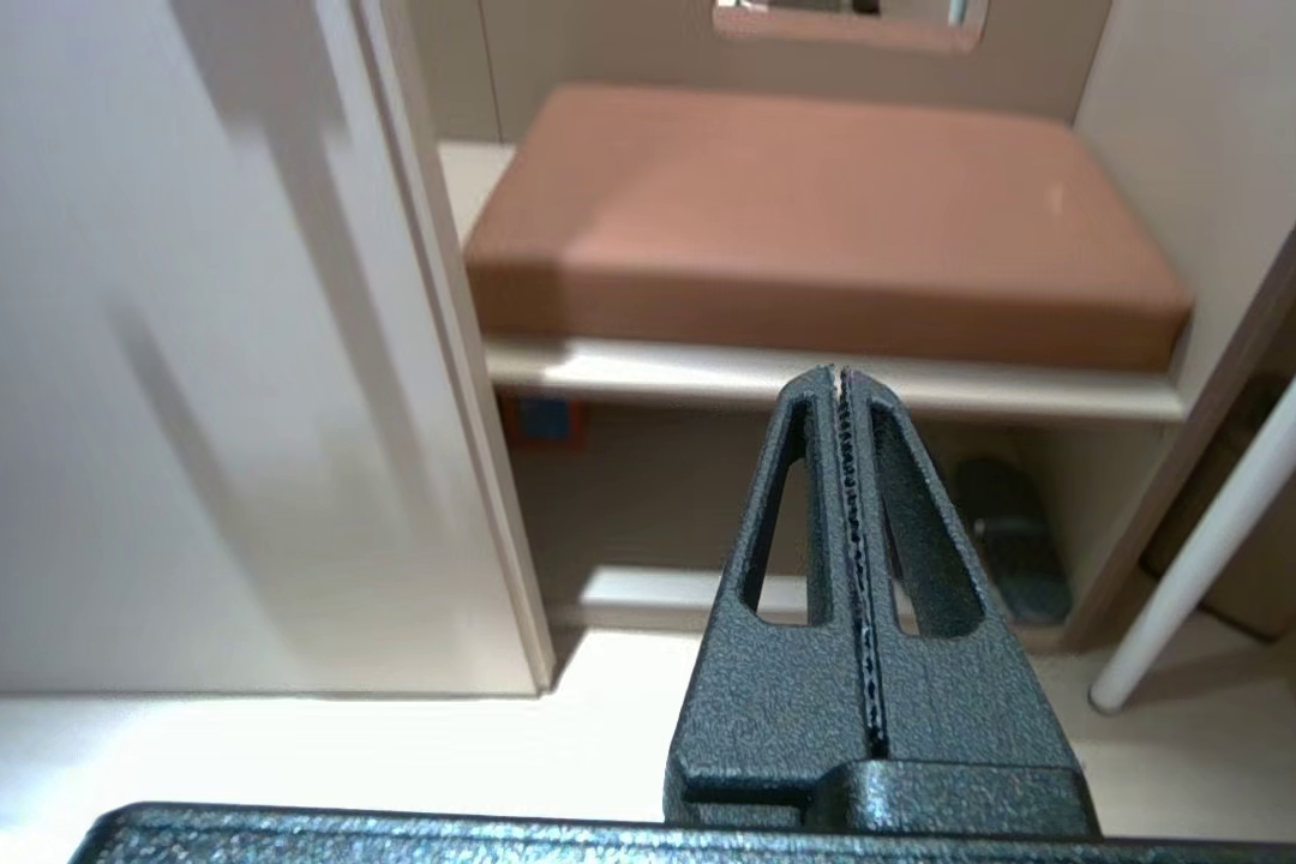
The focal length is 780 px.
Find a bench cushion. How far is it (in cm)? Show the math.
Location: (706, 217)
Edges: (486, 205), (1155, 246)
Size in the image = √((1155 − 486)² + (246 − 205)²) = 670 px
Actual size ≈ 66.8 cm
Distance = focal length × actual size ÷ size in the image = 780 × 66.8 ÷ 670 = 77.8 cm
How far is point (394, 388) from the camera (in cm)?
60.5
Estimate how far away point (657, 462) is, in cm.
113.1
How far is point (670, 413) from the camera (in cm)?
120.3
